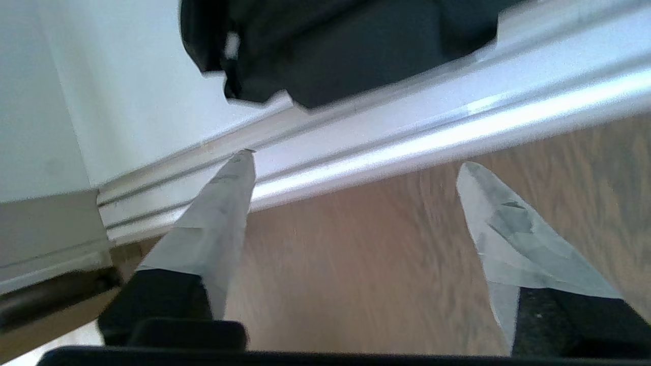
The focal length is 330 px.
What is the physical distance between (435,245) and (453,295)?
2.67 inches

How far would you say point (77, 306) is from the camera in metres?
0.646

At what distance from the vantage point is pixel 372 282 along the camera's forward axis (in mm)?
466

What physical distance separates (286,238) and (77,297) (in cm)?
48.3

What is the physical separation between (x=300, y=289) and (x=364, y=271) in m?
0.116

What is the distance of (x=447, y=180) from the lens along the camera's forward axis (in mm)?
397

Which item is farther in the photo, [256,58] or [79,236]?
[79,236]

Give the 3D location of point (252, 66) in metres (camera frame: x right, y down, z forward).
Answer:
(-0.068, -0.107, 0.296)

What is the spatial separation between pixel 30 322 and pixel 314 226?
0.569 m

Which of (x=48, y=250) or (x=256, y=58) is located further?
(x=48, y=250)

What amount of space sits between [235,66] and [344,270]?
31.7 centimetres

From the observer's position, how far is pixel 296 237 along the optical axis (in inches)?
20.02

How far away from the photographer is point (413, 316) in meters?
0.448

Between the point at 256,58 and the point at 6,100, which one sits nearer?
the point at 256,58

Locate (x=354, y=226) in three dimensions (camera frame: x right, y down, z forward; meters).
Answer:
(0.040, 0.060, 0.467)

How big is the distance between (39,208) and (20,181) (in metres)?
0.046

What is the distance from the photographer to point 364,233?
462mm

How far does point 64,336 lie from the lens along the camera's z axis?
662 mm

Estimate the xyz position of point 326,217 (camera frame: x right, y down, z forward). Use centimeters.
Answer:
(-0.1, 4.9, 48.3)

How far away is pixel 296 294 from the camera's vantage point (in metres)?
0.523

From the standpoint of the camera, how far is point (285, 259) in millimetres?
523
